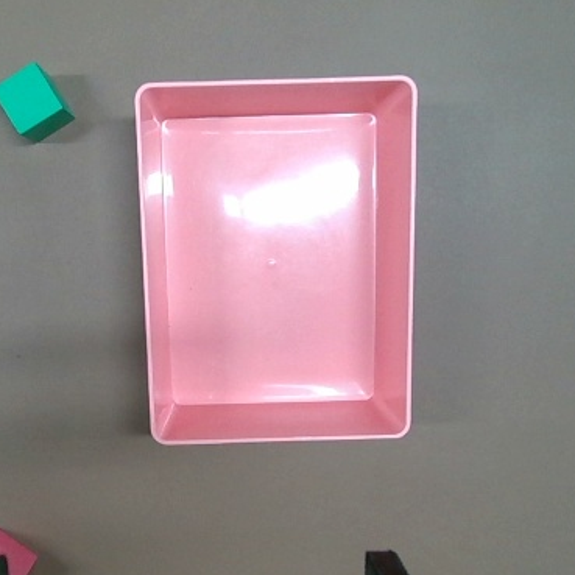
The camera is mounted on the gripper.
[INFO] the pink tray at column 279, row 432 approach depth from fingertips: 41.3 cm
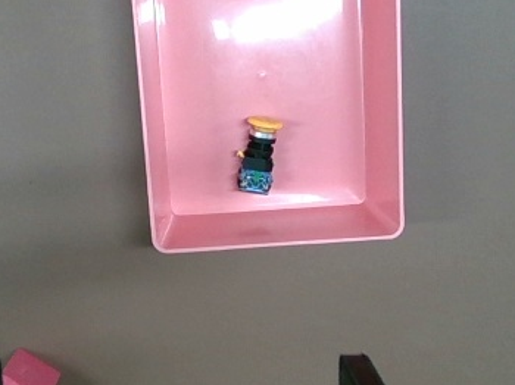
[INFO] the pink tray at column 147, row 84 approach depth from fingertips: 40.2 cm
